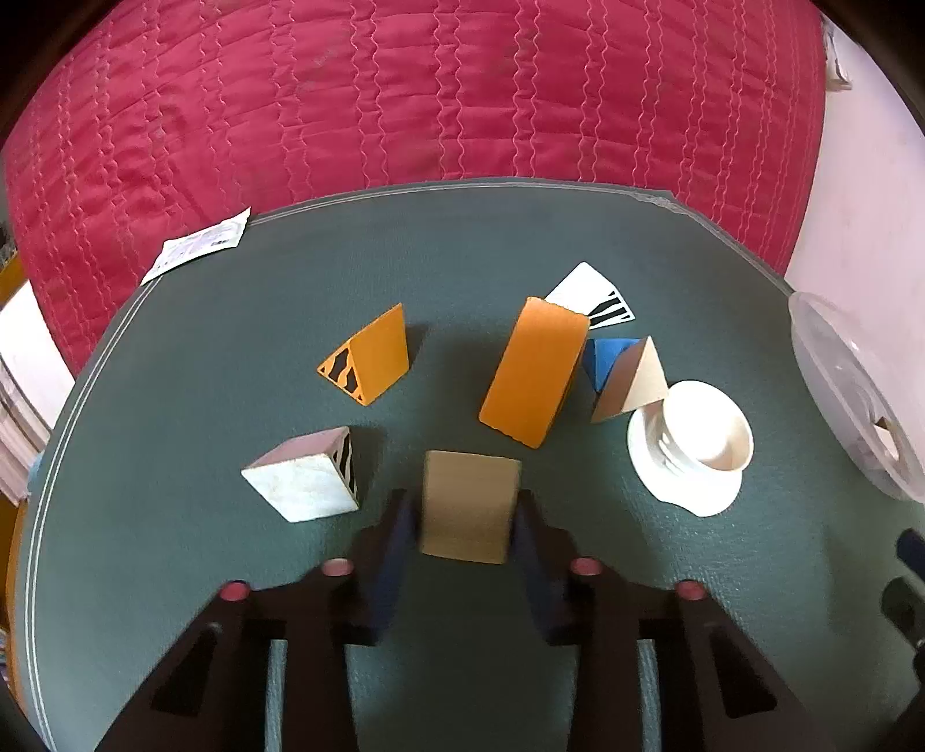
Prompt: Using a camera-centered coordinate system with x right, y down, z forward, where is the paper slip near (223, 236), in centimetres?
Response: [-28.2, -20.0, 31.4]

